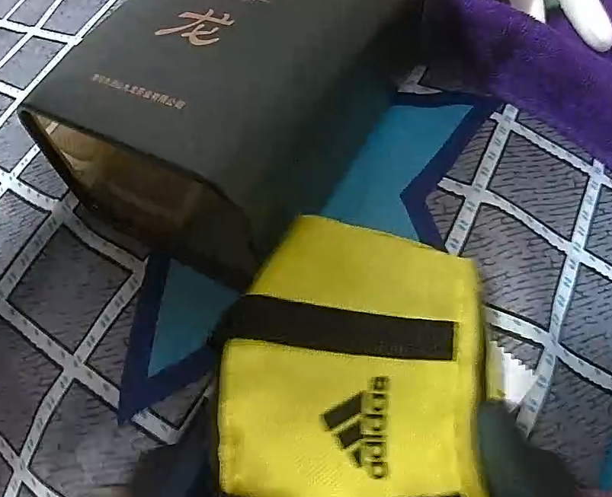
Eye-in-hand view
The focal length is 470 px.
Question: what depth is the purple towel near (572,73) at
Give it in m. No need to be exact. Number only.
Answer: 0.15

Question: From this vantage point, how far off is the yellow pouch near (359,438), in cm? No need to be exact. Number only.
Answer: 10

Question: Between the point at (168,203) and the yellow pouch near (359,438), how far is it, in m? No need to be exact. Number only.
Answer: 0.07

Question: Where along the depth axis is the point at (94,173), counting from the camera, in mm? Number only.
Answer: 124

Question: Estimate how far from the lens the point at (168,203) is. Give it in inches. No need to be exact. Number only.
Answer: 4

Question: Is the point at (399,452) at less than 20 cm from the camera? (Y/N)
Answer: Y

